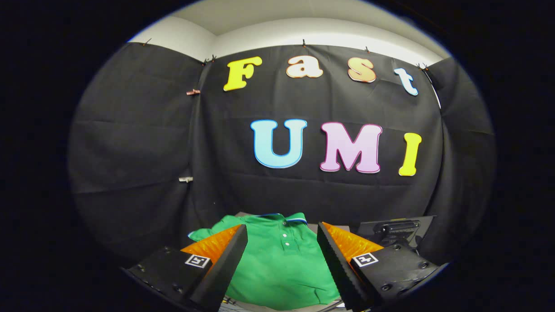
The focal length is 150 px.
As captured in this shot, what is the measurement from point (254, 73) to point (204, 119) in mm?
568

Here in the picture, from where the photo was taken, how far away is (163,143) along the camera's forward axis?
785 millimetres

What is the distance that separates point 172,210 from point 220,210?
395mm

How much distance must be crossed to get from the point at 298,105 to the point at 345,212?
2.655ft

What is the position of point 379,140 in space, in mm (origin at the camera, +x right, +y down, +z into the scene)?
(606, -111, 705)

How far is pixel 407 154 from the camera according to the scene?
643mm

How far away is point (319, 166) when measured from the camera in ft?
2.643

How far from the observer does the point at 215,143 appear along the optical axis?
0.990 metres

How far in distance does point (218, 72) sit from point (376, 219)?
1802mm

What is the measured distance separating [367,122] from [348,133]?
6.21 inches

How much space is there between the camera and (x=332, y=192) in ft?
2.576

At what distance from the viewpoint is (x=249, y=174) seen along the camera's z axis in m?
0.922

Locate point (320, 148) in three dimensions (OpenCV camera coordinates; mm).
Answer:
(242, -48, 803)

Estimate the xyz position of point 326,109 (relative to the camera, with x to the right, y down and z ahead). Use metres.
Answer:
(0.286, -0.315, 0.788)

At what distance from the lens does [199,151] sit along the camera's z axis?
3.303 feet

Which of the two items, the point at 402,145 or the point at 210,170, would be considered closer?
the point at 402,145

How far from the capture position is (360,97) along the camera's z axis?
0.727 metres

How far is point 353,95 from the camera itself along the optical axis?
738 millimetres

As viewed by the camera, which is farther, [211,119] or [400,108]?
[211,119]

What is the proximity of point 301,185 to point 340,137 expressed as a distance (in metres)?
0.395

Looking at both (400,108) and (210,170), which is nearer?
(400,108)
